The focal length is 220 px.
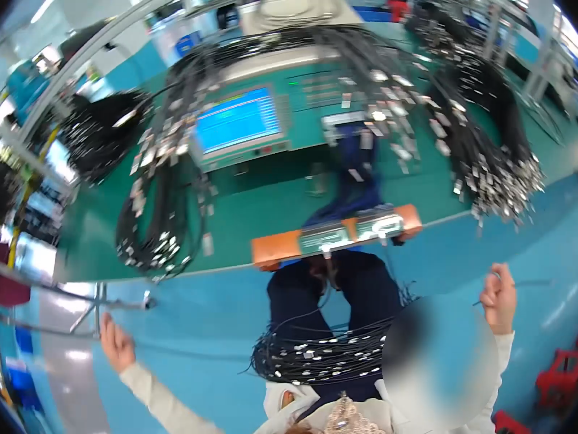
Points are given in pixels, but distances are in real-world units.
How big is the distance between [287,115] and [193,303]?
1.46 meters

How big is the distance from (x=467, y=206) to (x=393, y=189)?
20.0 cm

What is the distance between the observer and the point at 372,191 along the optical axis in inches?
16.68

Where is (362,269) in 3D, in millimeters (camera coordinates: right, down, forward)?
(200, 141, 569)

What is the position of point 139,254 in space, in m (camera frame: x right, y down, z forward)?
(-0.384, 0.097, 0.471)

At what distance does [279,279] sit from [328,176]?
287 mm

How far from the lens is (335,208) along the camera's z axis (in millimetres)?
435

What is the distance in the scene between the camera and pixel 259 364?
482 millimetres

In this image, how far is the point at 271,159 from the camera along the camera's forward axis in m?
0.52

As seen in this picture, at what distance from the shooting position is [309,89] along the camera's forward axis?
313 millimetres

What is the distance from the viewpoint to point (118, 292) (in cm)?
99.5

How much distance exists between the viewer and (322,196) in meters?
0.46

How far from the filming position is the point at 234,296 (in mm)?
1634

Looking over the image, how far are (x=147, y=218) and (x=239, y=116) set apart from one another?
1.274ft

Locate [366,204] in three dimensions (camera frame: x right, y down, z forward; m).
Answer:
(0.153, -0.025, 0.420)

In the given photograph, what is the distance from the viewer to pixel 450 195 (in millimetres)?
403
